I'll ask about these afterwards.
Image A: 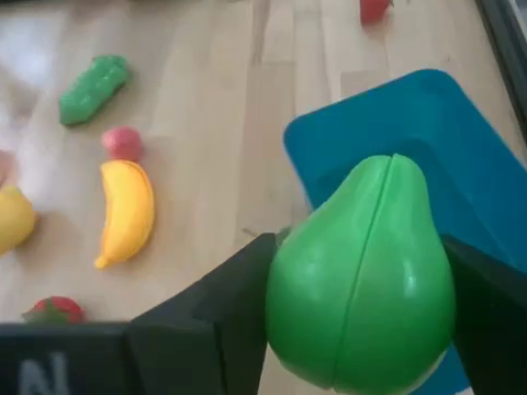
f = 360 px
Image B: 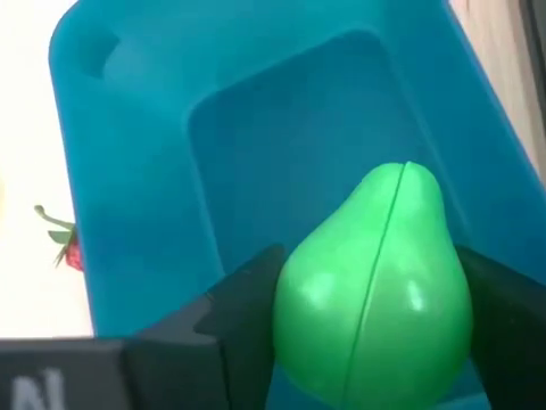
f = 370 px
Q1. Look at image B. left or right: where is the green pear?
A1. right

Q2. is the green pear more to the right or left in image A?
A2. right

